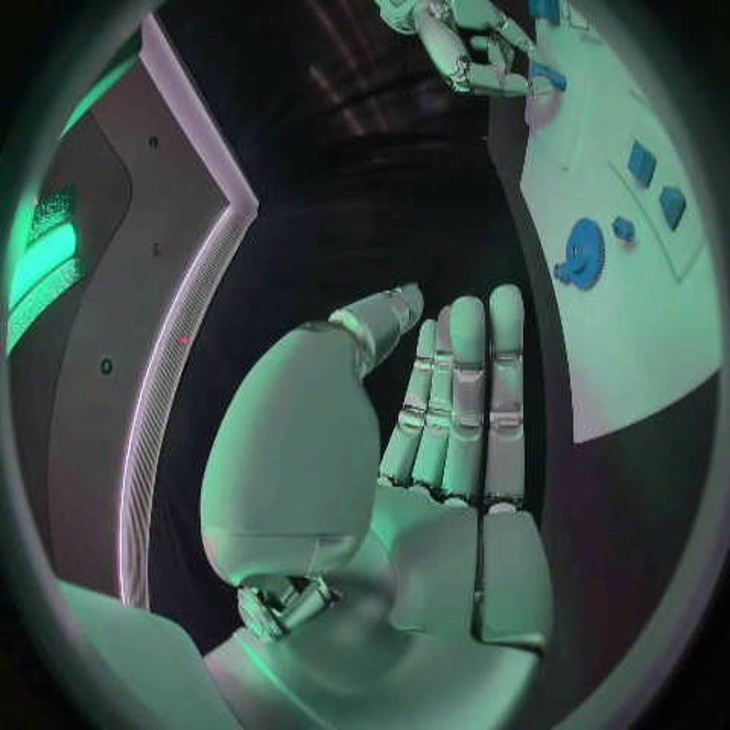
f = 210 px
1. Find the distance between pixel x=215, y=260 and the camera. No need to be exact.
1.3 meters
2. Looking at this photo, what's the depth of pixel x=227, y=199? No need to be exact.
1.5 meters
3. How far would I have to move to get from pixel x=215, y=260 to pixel x=227, y=199 in a straight line? No need to be exact.
0.6 meters
